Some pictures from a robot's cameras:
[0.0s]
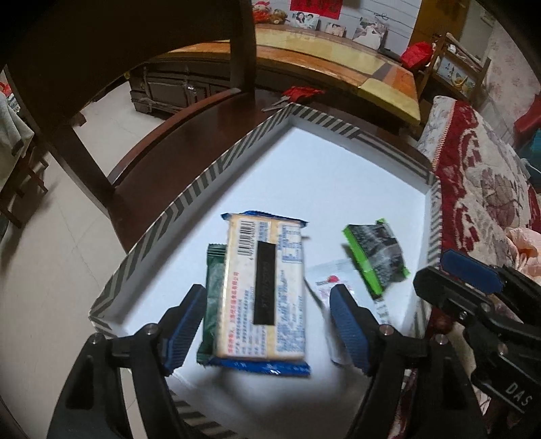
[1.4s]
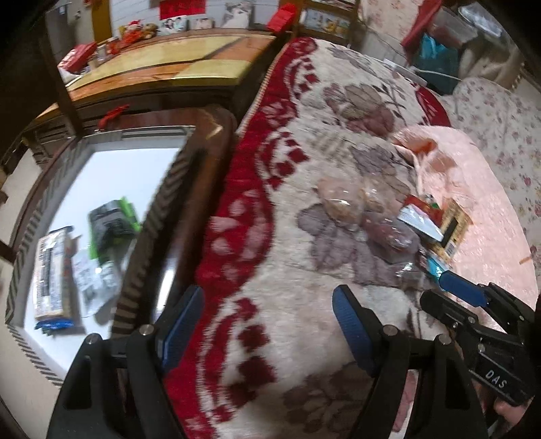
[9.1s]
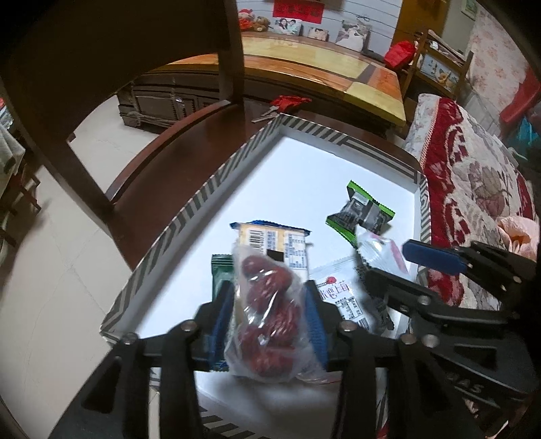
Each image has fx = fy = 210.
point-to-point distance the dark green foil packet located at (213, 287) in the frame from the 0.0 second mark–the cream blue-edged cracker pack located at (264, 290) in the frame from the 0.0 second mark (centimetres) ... 4
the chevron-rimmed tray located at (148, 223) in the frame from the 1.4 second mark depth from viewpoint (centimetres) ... 16
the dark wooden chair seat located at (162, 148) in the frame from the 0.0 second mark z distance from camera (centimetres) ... 25
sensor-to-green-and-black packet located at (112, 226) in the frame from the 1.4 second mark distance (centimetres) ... 16
